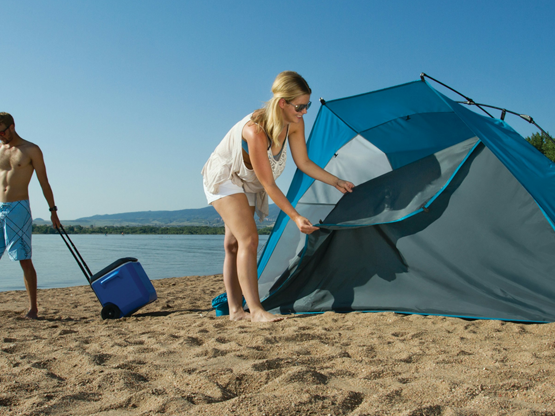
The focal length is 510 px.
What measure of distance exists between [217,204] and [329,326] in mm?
1067

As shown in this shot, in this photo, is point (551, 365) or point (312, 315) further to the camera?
point (312, 315)

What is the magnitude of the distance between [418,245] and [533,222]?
722 millimetres

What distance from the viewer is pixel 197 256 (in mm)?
14131

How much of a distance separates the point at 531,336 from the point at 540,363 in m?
0.54

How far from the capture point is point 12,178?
4015 mm

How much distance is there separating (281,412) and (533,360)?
4.18 feet

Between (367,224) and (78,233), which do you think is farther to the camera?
(78,233)

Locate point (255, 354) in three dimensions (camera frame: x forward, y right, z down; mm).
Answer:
(2373, -104, 690)

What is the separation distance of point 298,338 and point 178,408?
3.47 ft

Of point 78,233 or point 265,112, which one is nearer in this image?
point 265,112

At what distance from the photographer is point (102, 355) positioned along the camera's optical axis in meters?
2.51

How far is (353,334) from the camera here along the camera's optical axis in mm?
2816

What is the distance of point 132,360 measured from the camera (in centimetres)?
240

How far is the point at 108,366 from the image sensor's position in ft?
7.57

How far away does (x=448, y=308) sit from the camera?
3243 millimetres

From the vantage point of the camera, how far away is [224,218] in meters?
3.35

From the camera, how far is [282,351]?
2430mm

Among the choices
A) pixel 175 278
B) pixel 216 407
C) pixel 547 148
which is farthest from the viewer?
pixel 547 148

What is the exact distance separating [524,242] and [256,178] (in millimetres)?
1766

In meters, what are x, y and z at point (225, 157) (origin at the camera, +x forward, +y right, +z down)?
(3.28, -0.34, -0.33)

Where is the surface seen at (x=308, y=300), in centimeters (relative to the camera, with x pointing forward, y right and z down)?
(362, 22, 67)

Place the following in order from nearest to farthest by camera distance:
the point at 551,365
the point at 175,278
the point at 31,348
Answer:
1. the point at 551,365
2. the point at 31,348
3. the point at 175,278
